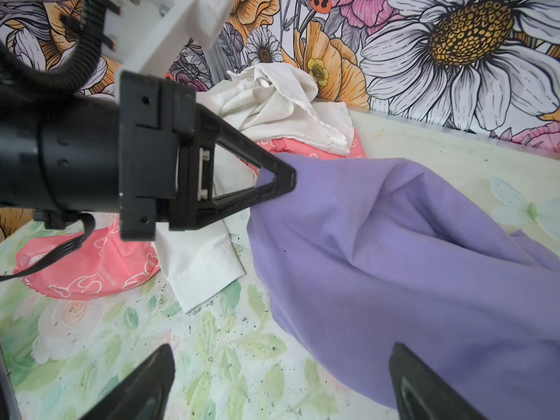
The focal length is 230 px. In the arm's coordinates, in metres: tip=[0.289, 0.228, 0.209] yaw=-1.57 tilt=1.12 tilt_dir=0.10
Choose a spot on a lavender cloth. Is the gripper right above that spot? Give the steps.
Lavender cloth: pixel (384, 263)
Where the gripper would land: (313, 390)
Error right in the picture ≈ 0.070 m
Error up in the picture ≈ 0.070 m
Picture right, in the arm's axes = (cos(yaw), sin(yaw)) = (cos(-1.57), sin(-1.57)) = (0.001, -1.000)
Picture up, in the arm's axes = (-sin(yaw), cos(yaw)) = (1.000, 0.001)
Move = error right × picture right + error up × picture up = 0.070 × (0.001, -1.000) + 0.070 × (1.000, 0.001) = (0.070, -0.070) m
Target = tip + move = (0.289, 0.228) + (0.070, -0.070) = (0.359, 0.158) m
Distance to move = √(0.070² + (-0.070)²) = 0.099 m
Lined up (within 0.02 m)? 0.099 ≥ 0.02, so no
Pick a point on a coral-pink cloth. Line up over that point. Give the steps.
Coral-pink cloth: pixel (109, 266)
Where the gripper would land: (313, 390)
Error right in the picture ≈ -0.283 m
Error up in the picture ≈ 0.144 m
Picture right, in the arm's axes = (cos(yaw), sin(yaw)) = (cos(-1.57), sin(-1.57)) = (0.001, -1.000)
Picture up, in the arm's axes = (-sin(yaw), cos(yaw)) = (1.000, 0.001)
Move = error right × picture right + error up × picture up = -0.283 × (0.001, -1.000) + 0.144 × (1.000, 0.001) = (0.144, 0.283) m
Target = tip + move = (0.289, 0.228) + (0.144, 0.283) = (0.433, 0.511) m
Distance to move = √(0.144² + 0.283²) = 0.318 m
Already lined up (within 0.02 m)? 0.318 ≥ 0.02, so no
